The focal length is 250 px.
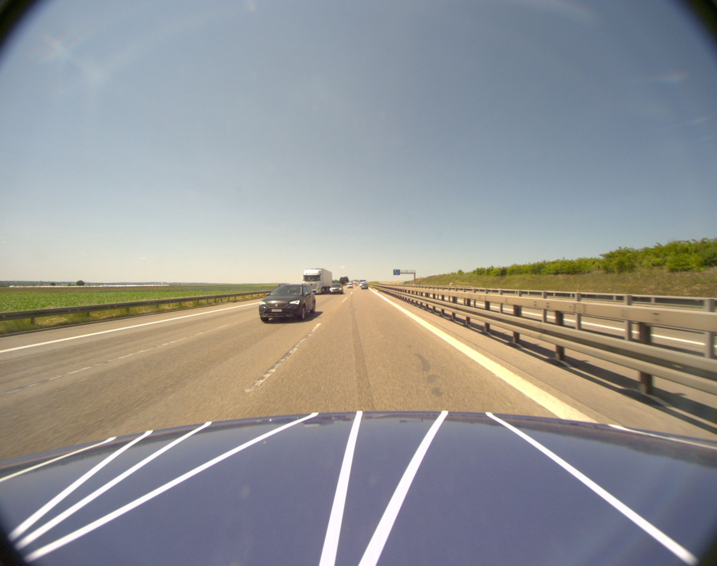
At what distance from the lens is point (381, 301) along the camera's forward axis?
21.9 m

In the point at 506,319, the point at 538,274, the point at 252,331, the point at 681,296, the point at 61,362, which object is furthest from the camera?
the point at 538,274

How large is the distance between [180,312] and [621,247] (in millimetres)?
49591

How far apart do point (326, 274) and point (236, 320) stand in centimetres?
3055

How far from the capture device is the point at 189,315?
1491cm

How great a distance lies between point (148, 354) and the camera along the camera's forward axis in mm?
6437

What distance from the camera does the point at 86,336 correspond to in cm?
917

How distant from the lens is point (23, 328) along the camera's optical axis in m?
9.51

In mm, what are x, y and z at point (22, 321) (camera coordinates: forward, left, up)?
(9376, 12565, -1307)

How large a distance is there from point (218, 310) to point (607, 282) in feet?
137

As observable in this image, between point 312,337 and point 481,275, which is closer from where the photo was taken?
point 312,337

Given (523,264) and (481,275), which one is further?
(481,275)

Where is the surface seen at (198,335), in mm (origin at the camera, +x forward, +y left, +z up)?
(8717, 5589, -1733)

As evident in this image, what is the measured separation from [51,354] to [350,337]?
7.98 m

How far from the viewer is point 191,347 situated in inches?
278

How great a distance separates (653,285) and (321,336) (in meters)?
35.4

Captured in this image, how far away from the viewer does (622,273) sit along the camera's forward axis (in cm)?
3018

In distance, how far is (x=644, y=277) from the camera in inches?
1063

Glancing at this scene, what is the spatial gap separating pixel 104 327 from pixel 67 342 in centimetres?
327

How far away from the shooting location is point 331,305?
1877 cm

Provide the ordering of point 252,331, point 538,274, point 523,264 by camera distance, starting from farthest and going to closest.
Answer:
point 523,264
point 538,274
point 252,331

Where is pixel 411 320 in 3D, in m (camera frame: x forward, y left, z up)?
(10.88, -2.22, -1.49)

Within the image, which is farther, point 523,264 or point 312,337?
point 523,264
